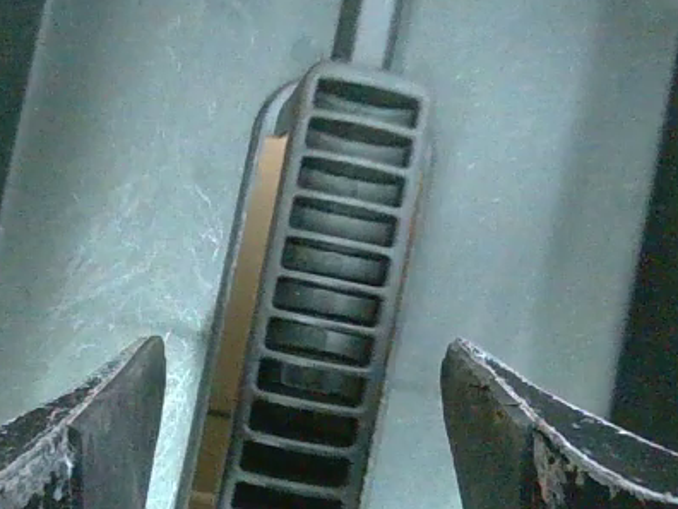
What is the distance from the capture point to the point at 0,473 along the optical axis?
7.6 cm

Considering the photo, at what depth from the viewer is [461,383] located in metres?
0.13

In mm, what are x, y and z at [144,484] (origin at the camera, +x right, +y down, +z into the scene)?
(-38, 45, 129)

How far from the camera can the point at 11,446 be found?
0.281 feet

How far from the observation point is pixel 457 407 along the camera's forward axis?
0.13m

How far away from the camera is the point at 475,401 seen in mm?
120

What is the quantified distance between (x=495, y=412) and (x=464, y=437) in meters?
0.02

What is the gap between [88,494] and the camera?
9.4cm

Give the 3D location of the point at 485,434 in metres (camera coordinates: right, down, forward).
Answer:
(0.025, 0.031, 0.114)

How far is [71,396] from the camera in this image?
10.6 cm

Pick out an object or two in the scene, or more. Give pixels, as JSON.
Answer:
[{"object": "grey tray", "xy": [110, 170]}]

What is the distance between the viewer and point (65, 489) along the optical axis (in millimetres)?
86
